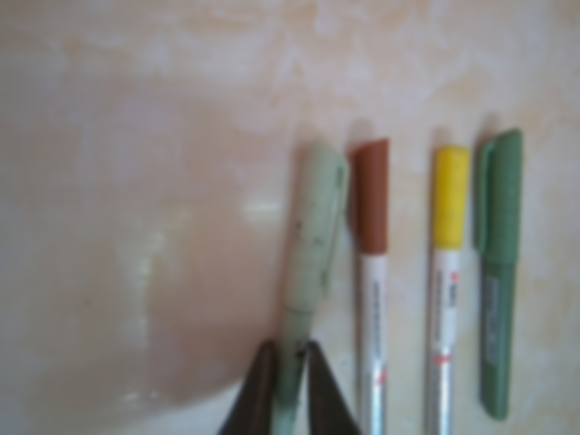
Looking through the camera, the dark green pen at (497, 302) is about 12 centimetres away.
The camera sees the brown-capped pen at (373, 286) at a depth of 10 centimetres.
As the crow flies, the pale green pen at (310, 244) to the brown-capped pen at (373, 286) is 3 centimetres.
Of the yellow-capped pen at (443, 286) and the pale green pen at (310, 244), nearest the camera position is the pale green pen.
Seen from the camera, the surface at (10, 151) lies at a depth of 7 centimetres.
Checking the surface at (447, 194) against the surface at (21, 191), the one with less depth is the surface at (21, 191).
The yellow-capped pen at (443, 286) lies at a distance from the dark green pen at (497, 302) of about 4 centimetres.
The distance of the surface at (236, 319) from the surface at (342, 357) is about 5 centimetres.
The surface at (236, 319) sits 9 centimetres from the camera.
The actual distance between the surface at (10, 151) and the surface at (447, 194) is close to 15 centimetres.
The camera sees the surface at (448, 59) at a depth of 11 centimetres.
